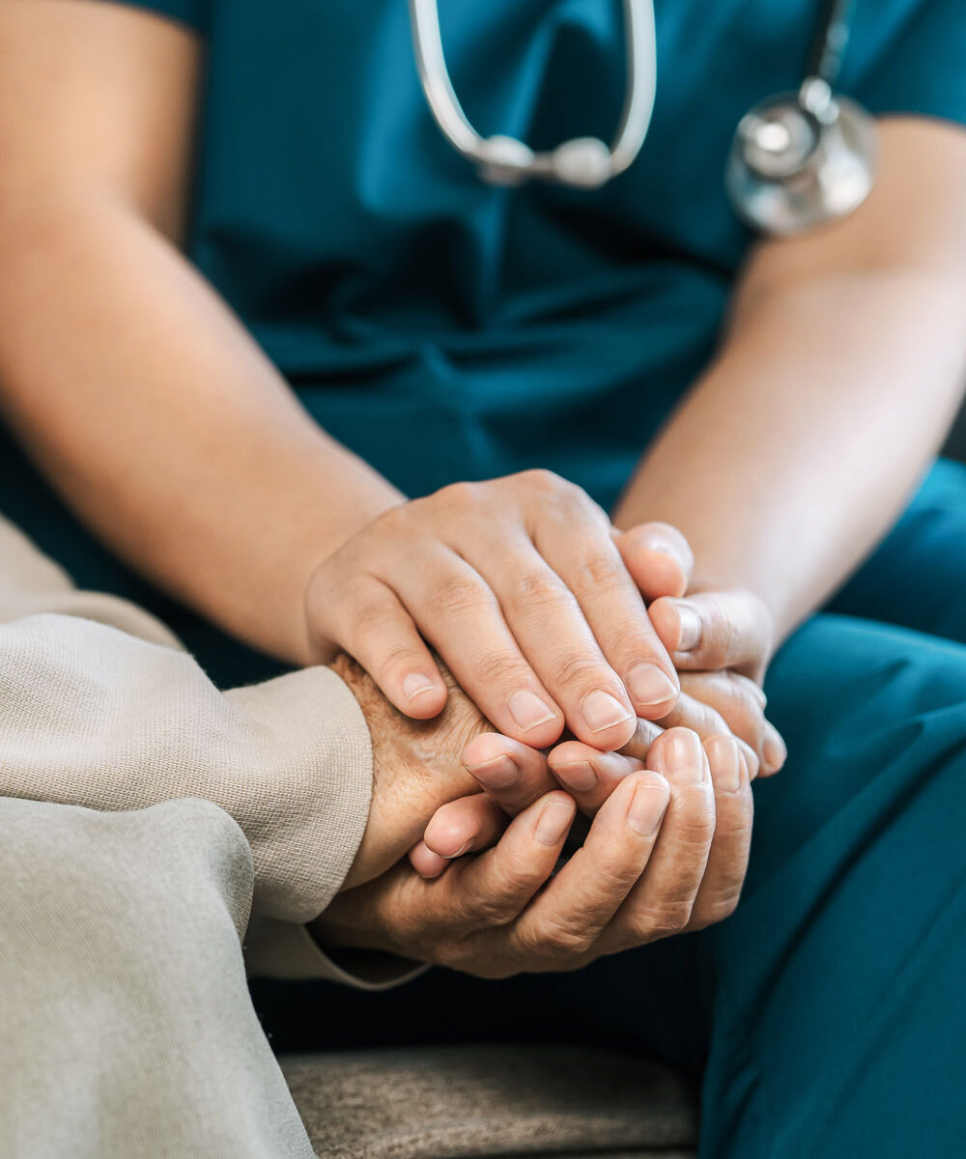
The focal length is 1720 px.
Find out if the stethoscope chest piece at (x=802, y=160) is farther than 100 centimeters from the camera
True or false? False
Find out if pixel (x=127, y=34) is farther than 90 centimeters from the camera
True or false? False
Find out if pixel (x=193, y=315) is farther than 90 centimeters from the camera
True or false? False
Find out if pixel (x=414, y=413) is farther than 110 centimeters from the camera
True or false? False
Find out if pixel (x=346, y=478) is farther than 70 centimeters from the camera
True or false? False
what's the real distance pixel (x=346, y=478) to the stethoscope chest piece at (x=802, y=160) Straight line: 181 millimeters.
